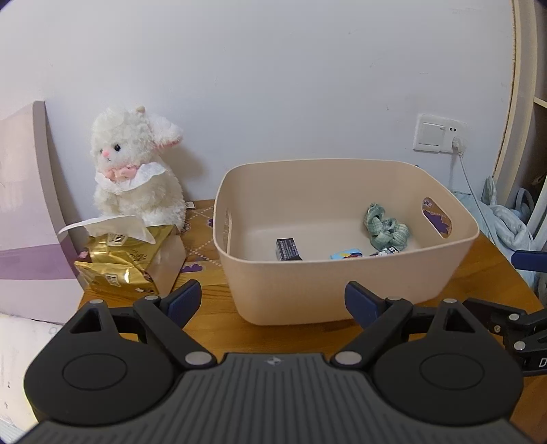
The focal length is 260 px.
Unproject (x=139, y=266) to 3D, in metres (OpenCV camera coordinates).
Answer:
(-0.157, 0.050, 0.266)

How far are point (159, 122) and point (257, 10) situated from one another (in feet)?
0.82

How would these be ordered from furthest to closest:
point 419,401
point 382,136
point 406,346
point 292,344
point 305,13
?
point 382,136
point 305,13
point 292,344
point 406,346
point 419,401

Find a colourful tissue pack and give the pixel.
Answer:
(345, 255)

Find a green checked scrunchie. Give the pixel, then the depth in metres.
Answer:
(386,231), 0.374 metres

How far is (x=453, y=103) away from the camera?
1.471 ft

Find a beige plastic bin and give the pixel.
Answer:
(342, 283)

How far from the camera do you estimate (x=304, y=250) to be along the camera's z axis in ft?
1.25

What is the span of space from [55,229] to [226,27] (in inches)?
19.61

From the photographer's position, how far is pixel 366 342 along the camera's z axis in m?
0.07

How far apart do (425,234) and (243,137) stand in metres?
0.35

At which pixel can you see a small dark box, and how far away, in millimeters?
[288,249], 346 millimeters

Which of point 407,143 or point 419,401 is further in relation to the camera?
point 407,143

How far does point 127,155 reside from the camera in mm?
322

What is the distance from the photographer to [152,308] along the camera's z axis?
0.09 metres

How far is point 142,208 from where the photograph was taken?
357 millimetres

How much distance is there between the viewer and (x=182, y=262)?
358 mm

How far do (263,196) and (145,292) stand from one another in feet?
0.71

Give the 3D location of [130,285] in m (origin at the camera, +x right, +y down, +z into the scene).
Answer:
(-0.179, 0.076, 0.274)

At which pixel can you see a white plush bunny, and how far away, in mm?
(137, 171), 336 mm

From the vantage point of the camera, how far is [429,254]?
0.668ft

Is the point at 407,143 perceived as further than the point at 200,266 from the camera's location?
Yes

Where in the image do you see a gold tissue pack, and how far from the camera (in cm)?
(127, 263), 27.5 cm
